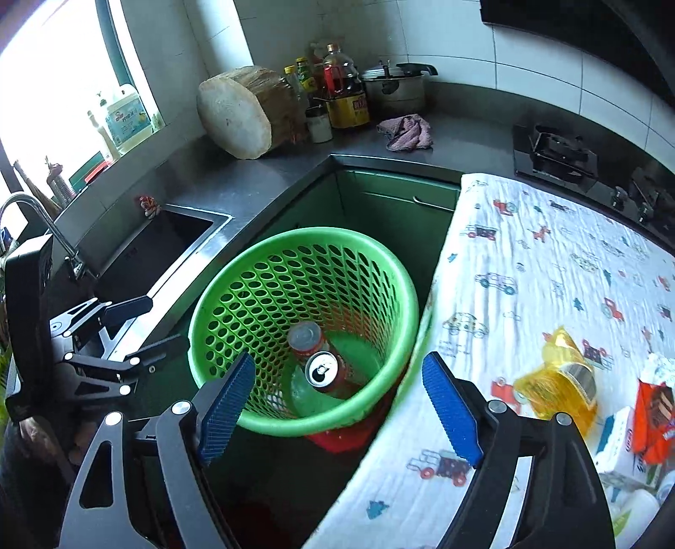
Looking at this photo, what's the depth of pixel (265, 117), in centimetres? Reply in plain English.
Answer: Close to 51.0 centimetres.
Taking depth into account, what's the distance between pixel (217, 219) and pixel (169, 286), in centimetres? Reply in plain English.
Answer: 17.7 centimetres or so.
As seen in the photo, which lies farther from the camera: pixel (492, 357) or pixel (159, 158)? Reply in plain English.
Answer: Pixel (159, 158) is deeper.
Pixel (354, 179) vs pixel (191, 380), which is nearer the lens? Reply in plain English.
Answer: Pixel (191, 380) is closer to the camera.
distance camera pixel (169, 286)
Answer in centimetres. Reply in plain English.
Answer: It's about 39.4 centimetres away.
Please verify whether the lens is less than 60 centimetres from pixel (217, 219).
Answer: Yes
